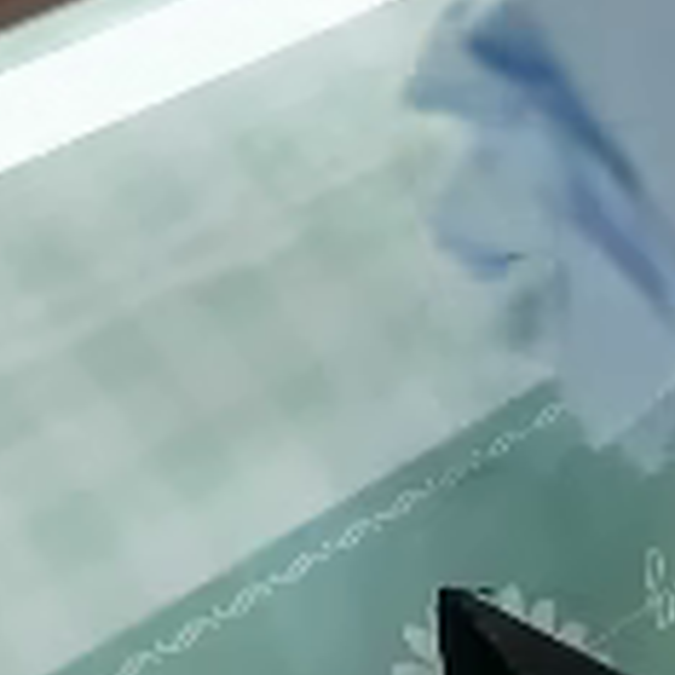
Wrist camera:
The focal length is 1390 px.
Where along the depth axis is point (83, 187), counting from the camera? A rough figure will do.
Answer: 32 in
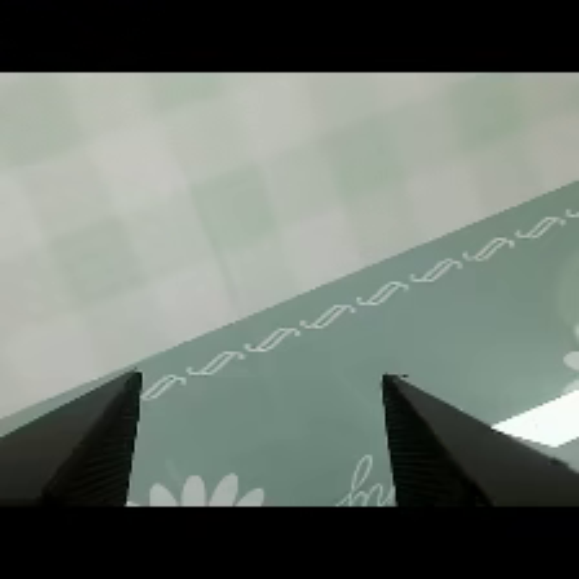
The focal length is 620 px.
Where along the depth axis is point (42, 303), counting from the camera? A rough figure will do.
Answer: 13 in
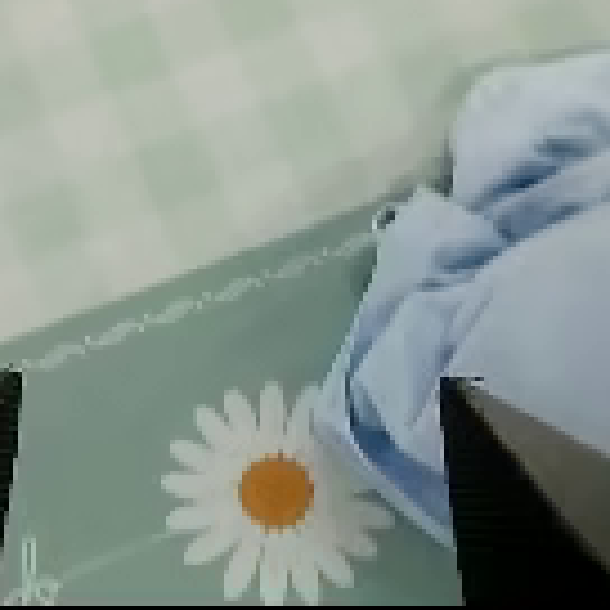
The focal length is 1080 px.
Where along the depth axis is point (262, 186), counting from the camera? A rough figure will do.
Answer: 24 in
